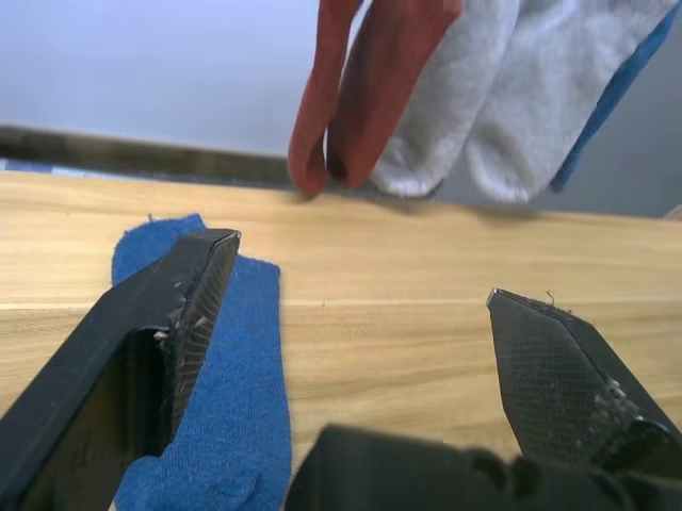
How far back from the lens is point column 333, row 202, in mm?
390 mm.
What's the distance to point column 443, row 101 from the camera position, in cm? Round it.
34 cm.
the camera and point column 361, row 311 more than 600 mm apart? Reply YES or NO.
NO.
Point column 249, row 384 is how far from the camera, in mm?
241 mm.
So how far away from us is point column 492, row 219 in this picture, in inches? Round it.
17 in.
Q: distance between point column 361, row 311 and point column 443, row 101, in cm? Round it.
18 cm.
